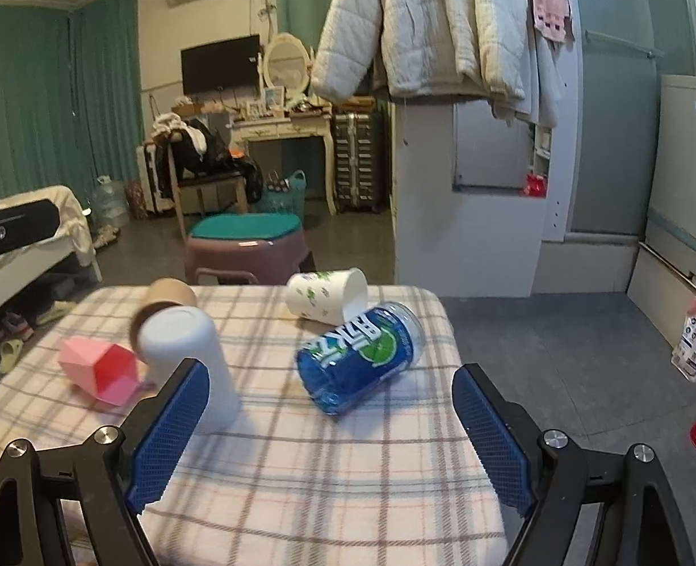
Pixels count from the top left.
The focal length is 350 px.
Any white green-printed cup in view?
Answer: yep
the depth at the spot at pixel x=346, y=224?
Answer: around 89.7 in
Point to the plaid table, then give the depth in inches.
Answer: x=332, y=501, 8.8 in
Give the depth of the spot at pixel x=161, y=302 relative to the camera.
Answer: around 12.7 in
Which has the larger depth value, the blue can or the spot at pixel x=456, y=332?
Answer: the spot at pixel x=456, y=332
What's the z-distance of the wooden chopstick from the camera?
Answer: not in the image
